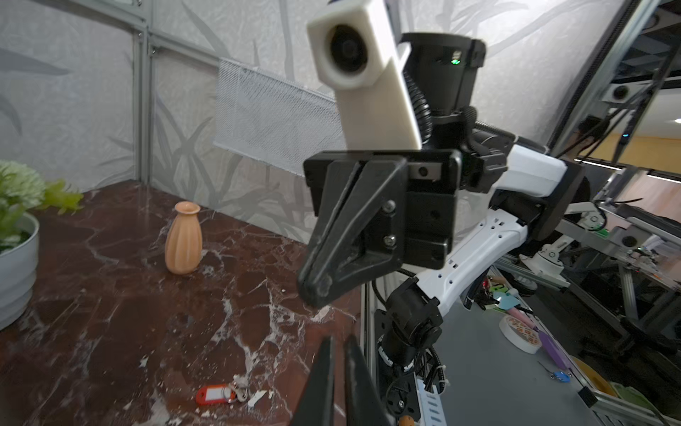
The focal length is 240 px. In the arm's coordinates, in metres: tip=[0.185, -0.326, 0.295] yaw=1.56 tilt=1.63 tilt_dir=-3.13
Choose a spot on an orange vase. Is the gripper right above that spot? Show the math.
Orange vase: at (183, 240)
Spot straight below the gripper: below the image
Offset right in the image ≈ -0.223 m
Offset up in the image ≈ 0.316 m
Image right, in the arm's axes = (cos(yaw), sin(yaw)) = (cos(1.56), sin(1.56)) = (0.011, 1.000)
Image up, in the arm's axes = (-sin(yaw), cos(yaw)) = (-1.000, 0.011)
Move = offset right × image right + offset up × image up = -0.223 × (0.011, 1.000) + 0.316 × (-1.000, 0.011) = (-0.318, -0.220) m
Goal = tip + move = (0.185, -0.326) + (-0.318, -0.220) = (-0.133, -0.546) m
Distance to move = √((-0.318)² + (-0.220)²) = 0.387 m
Lined up (within 0.02 m)? 0.387 ≥ 0.02, so no
